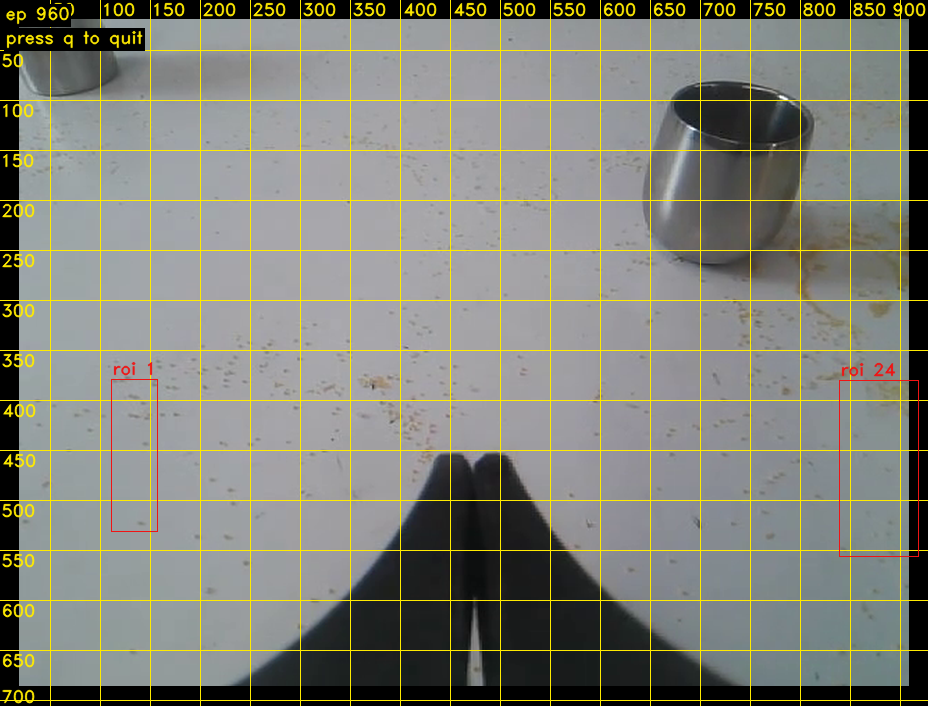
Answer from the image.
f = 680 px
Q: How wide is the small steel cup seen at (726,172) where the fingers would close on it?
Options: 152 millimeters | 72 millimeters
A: 72 millimeters
